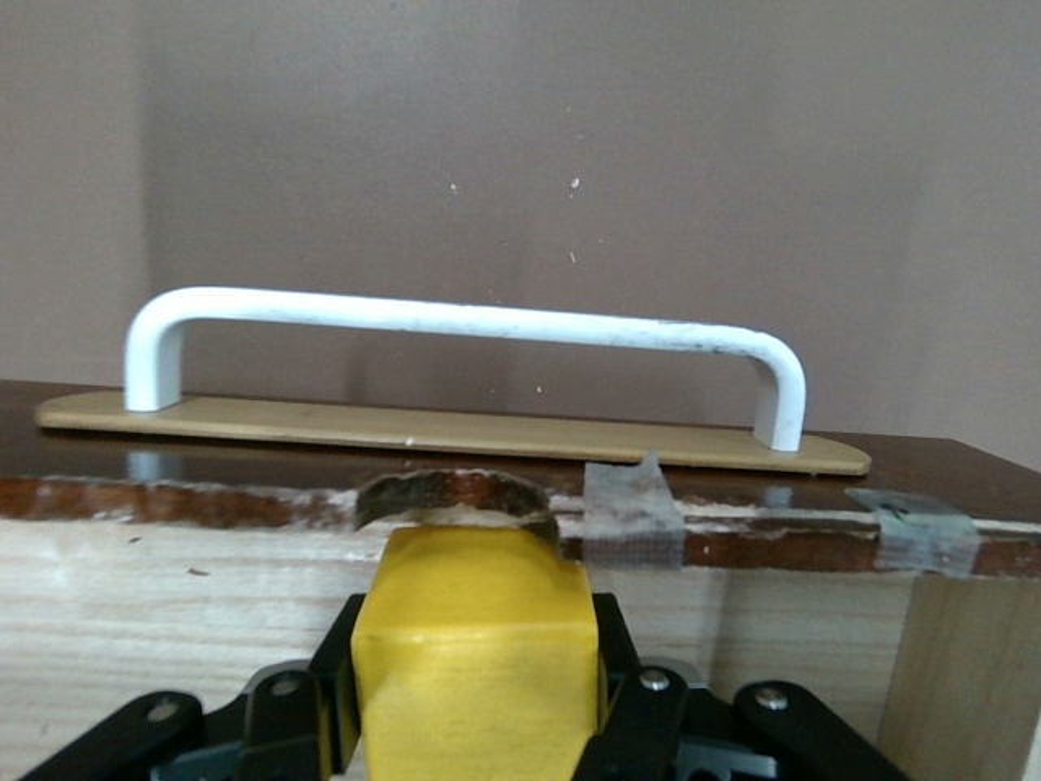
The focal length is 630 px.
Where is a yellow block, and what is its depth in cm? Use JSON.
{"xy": [475, 633], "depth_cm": 13.1}
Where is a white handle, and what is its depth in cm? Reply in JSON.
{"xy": [150, 370], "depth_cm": 14.7}
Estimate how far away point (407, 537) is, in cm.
16.5
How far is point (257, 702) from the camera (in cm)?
10.9
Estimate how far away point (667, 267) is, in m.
0.30
